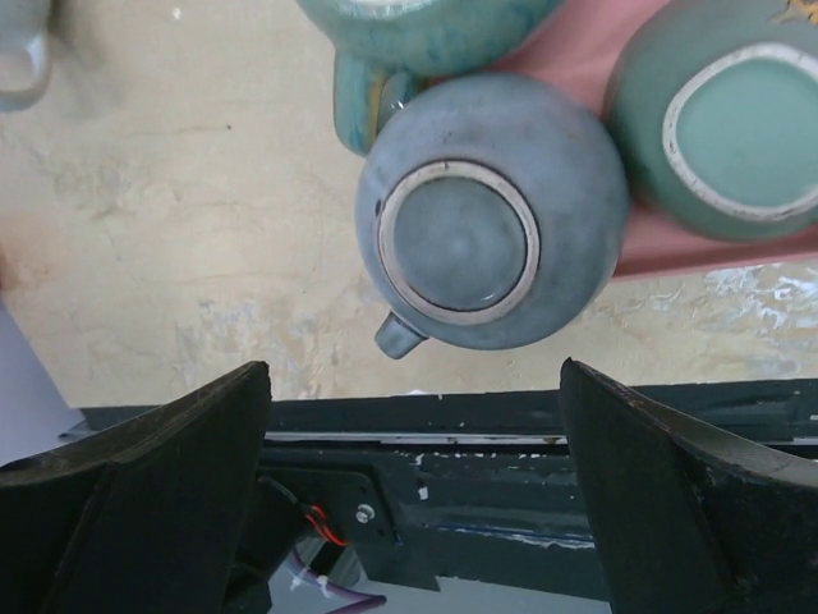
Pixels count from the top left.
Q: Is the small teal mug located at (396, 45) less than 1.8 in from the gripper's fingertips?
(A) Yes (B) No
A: (B) No
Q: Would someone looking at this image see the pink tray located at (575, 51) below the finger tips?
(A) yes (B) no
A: (B) no
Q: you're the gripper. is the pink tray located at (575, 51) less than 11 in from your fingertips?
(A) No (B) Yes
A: (B) Yes
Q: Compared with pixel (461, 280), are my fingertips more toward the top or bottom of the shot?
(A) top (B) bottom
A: (B) bottom
